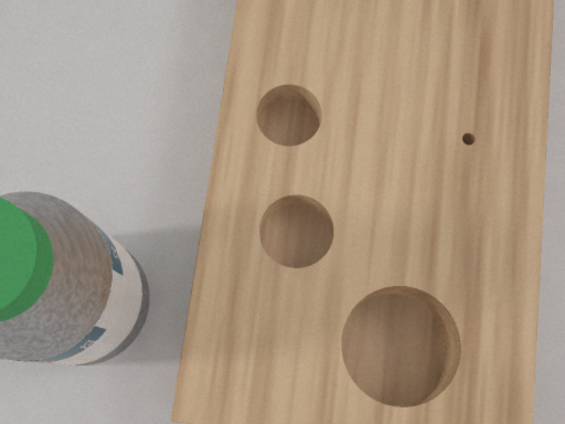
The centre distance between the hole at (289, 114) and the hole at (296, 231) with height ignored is 42 mm.
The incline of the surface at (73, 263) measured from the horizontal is 62°.
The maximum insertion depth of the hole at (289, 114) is 16 mm.
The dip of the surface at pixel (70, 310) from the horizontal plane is 62°.
